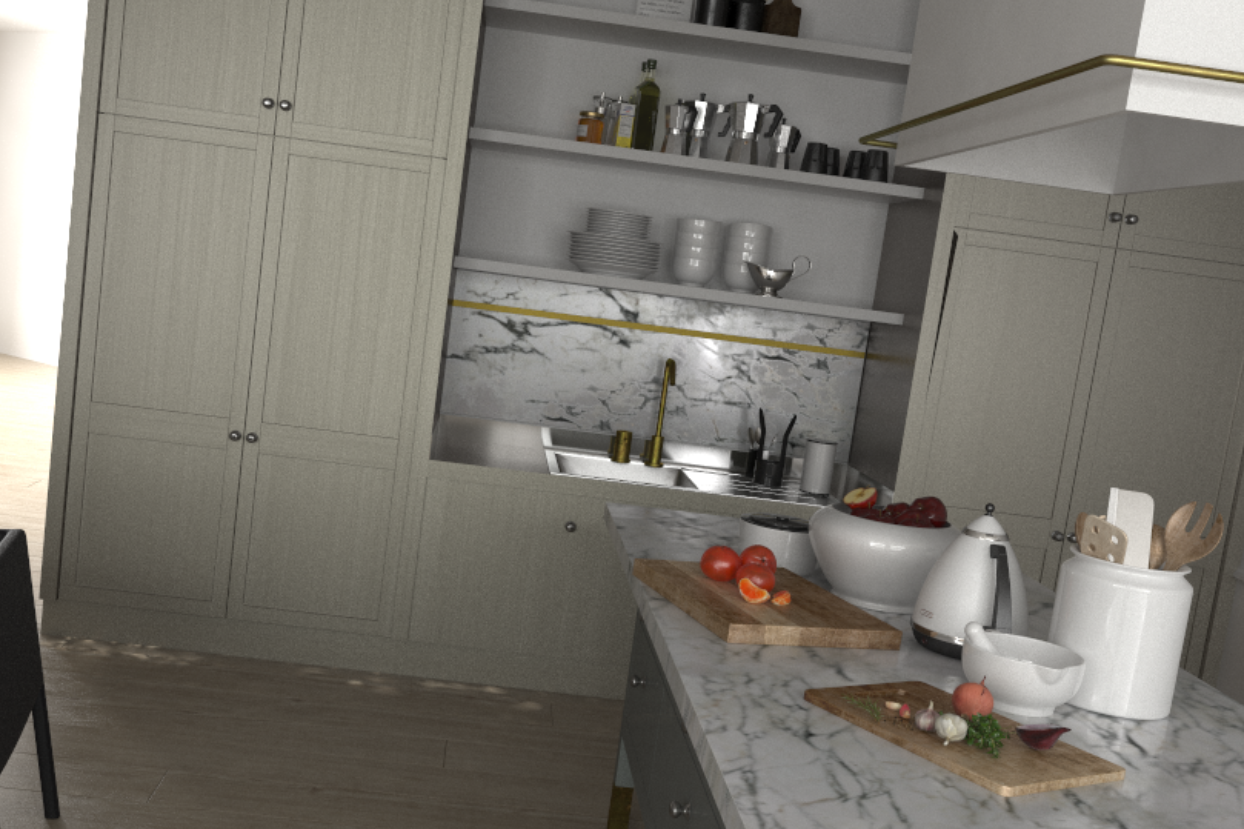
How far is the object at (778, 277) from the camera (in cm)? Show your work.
Opposite edges: (748, 273), (812, 265)
Actual size ≈ 19.5 cm
Size in the image = √((812 − 748)² + (273 − 265)²) = 64 px
Focal length ≈ 1360 px
Distance from the camera = focal length × actual size ÷ size in the image = 1360 × 19.5 ÷ 64 = 414.4 cm
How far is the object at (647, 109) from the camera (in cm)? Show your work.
Opposite edges: (651, 58), (639, 149)
Actual size ≈ 27.6 cm
Size in the image = √((651 − 639)² + (149 − 58)²) = 92 px
Distance from the camera = focal length × actual size ÷ size in the image = 1360 × 27.6 ÷ 92 = 408.0 cm
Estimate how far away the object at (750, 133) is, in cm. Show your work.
Opposite edges: (750, 95), (750, 164)
Actual size ≈ 20.5 cm
Size in the image = 164 − 95 = 69 px
Distance from the camera = focal length × actual size ÷ size in the image = 1360 × 20.5 ÷ 69 = 404.1 cm
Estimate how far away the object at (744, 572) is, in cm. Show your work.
Opposite edges: (703, 553), (789, 603)
Actual size ≈ 16.2 cm
Size in the image = √((789 − 703)² + (603 − 553)²) = 99 px
Distance from the camera = focal length × actual size ÷ size in the image = 1360 × 16.2 ÷ 99 = 222.5 cm
